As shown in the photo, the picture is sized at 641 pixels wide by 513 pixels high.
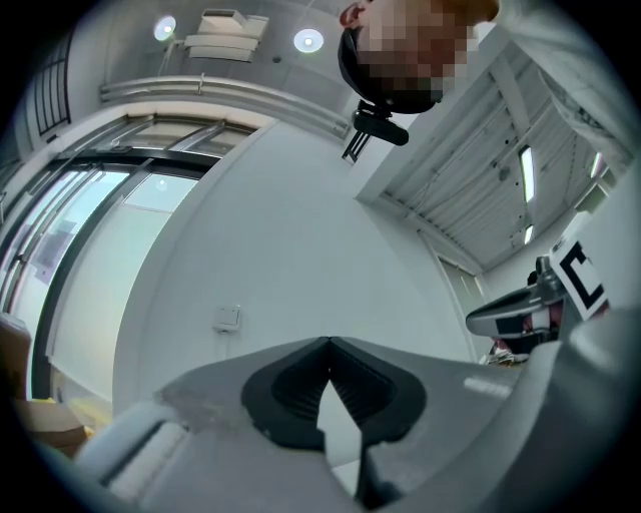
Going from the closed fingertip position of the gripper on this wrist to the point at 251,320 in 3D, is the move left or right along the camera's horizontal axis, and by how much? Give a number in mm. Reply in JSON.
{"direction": "left", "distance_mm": 264}

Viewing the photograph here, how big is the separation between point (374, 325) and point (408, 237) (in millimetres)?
1175

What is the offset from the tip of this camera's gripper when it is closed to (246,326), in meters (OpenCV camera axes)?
(-0.276, 0.171, 0.352)

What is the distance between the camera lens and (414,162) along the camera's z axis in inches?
50.54

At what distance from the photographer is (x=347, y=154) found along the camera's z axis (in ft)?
6.713

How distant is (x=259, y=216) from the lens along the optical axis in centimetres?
73.9

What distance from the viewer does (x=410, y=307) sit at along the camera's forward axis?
894 millimetres

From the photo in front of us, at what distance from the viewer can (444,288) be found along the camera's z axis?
1328mm

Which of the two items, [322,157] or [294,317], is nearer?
[294,317]

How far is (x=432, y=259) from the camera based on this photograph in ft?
5.133

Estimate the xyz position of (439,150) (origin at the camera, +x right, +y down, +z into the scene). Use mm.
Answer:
(1175, -1137, 1127)

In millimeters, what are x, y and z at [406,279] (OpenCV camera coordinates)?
(603, 134, 1042)

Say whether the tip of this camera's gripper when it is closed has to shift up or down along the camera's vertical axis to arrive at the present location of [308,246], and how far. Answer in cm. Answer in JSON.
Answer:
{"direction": "up", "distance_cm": 12.6}

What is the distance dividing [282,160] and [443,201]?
6.626ft

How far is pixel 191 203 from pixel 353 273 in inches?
35.65

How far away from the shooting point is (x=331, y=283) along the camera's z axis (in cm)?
71.8

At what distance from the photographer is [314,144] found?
6.341 feet

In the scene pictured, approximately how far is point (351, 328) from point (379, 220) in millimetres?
1063

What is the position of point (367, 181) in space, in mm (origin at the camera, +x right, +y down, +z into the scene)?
(374, -705, 1228)

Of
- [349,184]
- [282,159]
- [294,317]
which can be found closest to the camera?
[294,317]

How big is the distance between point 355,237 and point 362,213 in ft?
1.246

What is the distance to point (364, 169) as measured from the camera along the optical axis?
1.290 meters

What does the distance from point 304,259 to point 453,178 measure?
6.535 ft

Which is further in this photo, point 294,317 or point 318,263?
point 318,263

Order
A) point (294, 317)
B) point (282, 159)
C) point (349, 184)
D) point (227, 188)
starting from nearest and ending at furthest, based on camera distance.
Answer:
point (294, 317) < point (227, 188) < point (282, 159) < point (349, 184)

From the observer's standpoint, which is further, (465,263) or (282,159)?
(465,263)

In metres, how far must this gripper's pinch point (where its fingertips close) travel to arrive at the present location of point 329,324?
0.532
